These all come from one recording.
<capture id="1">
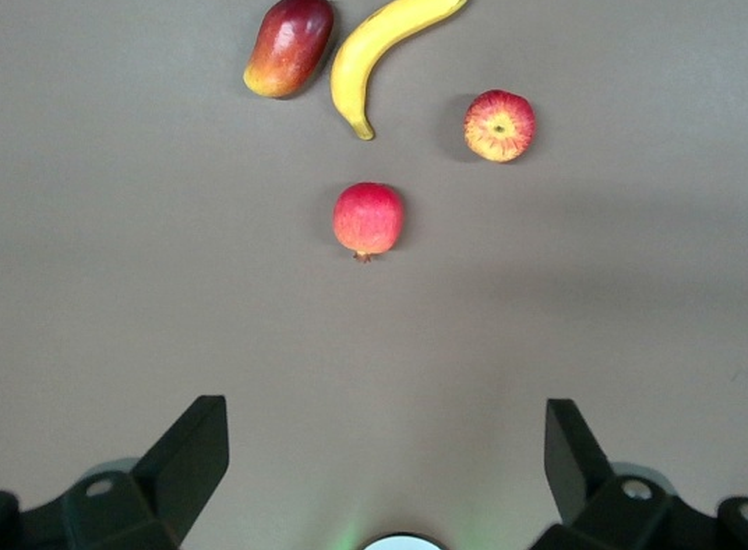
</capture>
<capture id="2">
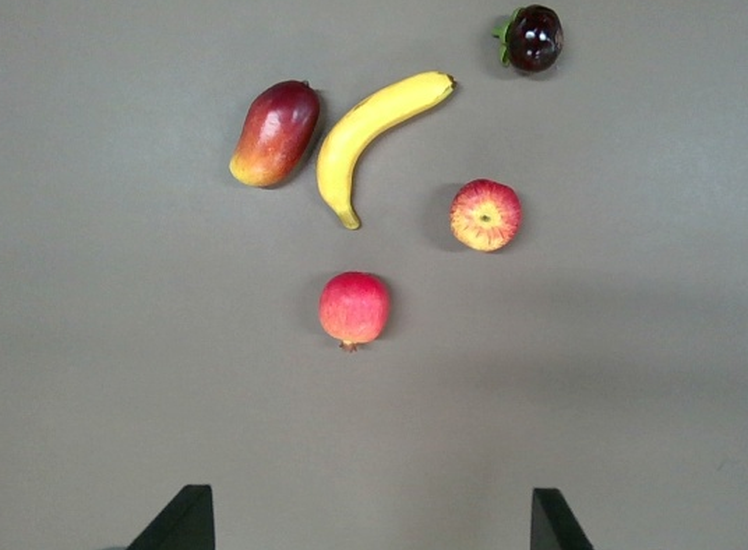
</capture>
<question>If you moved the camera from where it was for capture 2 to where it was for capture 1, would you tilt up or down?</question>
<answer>Down.</answer>
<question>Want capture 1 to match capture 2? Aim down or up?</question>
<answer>Up.</answer>
